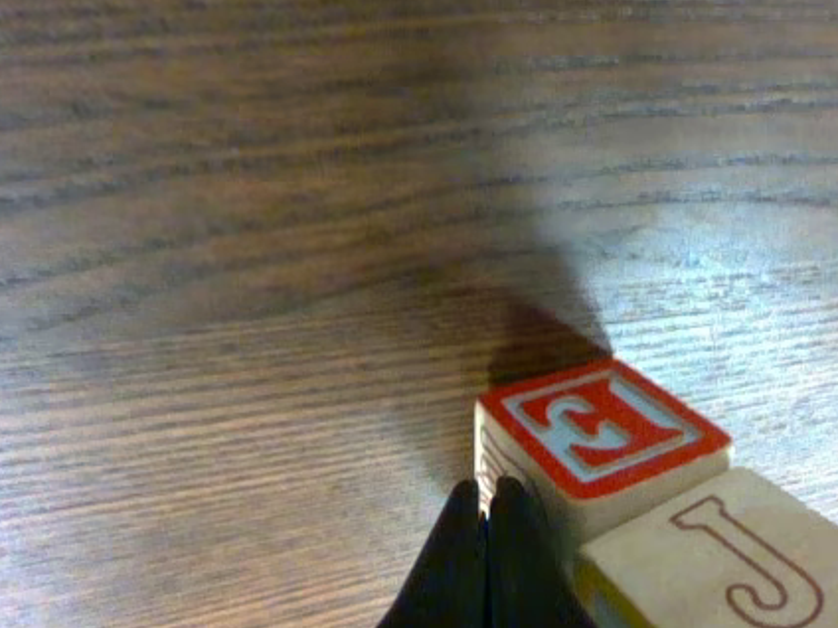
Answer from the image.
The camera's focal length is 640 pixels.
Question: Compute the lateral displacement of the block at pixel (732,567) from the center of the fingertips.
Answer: 3.0 cm to the right

